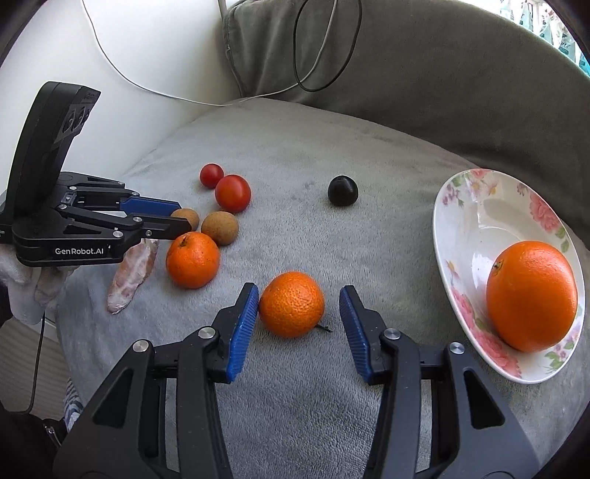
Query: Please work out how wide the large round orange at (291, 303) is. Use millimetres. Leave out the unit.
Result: 36
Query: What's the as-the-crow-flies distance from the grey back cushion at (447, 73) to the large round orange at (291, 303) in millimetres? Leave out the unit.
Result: 279
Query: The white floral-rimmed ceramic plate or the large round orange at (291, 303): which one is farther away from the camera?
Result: white floral-rimmed ceramic plate
